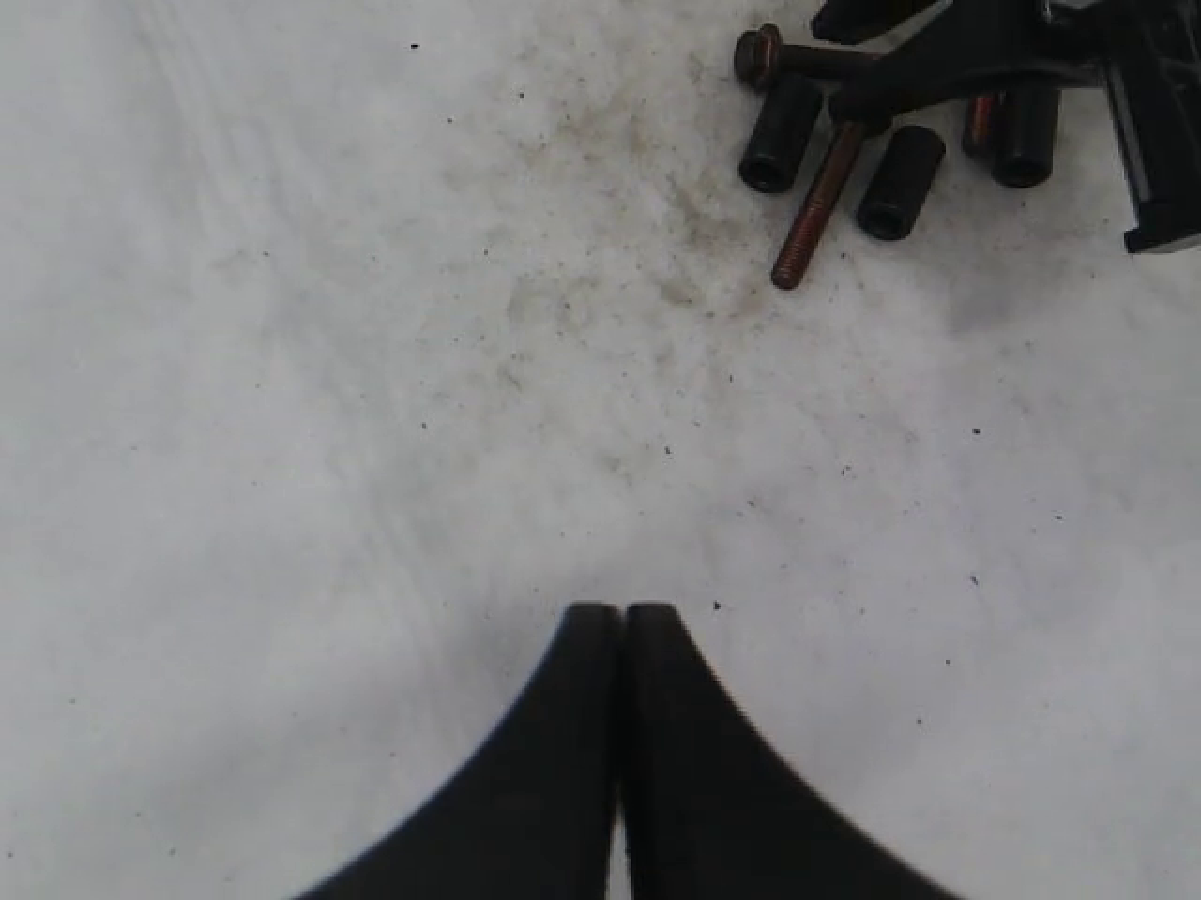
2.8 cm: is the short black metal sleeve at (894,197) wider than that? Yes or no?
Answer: No.
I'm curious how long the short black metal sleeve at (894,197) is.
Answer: Around 3.8 cm.
